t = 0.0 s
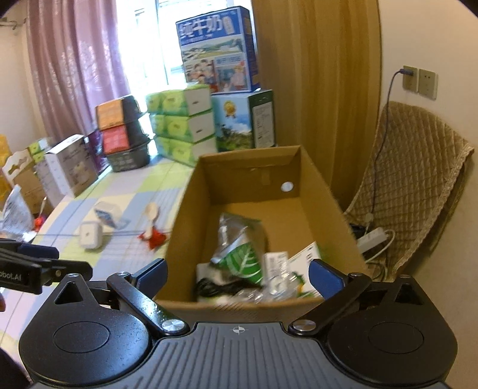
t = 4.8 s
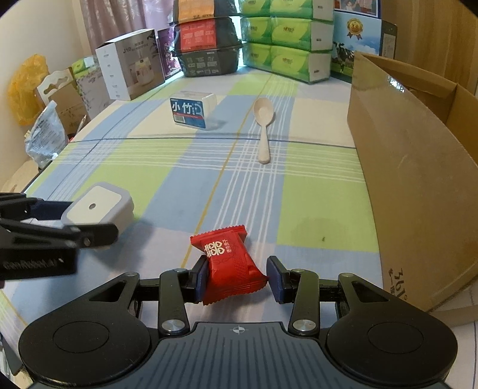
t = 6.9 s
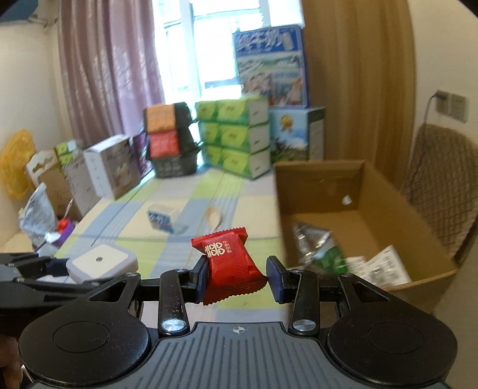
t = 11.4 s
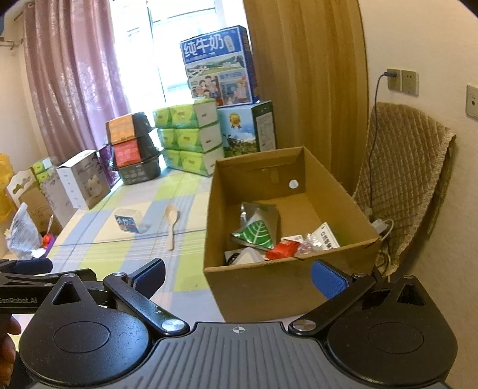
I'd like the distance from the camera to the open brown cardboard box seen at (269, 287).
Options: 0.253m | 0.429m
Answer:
0.253m
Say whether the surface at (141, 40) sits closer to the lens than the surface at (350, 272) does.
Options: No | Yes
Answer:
No
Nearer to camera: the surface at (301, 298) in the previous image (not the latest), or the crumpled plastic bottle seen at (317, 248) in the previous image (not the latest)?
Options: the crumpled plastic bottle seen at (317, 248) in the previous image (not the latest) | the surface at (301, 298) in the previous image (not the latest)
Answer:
the surface at (301, 298) in the previous image (not the latest)
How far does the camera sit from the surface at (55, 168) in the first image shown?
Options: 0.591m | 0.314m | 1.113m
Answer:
0.591m
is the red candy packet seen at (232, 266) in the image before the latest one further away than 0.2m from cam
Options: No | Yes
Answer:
No
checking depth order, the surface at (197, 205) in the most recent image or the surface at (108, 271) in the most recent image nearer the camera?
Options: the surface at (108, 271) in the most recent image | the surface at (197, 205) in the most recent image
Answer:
the surface at (108, 271) in the most recent image
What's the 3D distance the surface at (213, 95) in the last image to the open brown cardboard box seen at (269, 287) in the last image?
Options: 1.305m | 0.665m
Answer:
0.665m
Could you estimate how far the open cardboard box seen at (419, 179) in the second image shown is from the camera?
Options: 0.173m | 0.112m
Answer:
0.112m
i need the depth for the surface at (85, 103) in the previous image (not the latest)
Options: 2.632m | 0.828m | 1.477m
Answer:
1.477m
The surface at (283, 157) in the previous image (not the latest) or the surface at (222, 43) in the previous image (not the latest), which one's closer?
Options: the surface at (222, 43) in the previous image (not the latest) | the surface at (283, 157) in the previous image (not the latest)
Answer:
the surface at (283, 157) in the previous image (not the latest)
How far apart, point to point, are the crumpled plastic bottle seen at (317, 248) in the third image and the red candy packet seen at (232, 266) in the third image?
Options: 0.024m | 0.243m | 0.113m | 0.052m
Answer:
0.243m
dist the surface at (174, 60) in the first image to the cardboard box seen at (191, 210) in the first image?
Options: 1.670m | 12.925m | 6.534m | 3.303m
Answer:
1.670m
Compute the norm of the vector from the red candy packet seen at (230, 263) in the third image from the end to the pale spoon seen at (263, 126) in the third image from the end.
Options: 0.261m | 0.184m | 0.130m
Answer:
0.261m
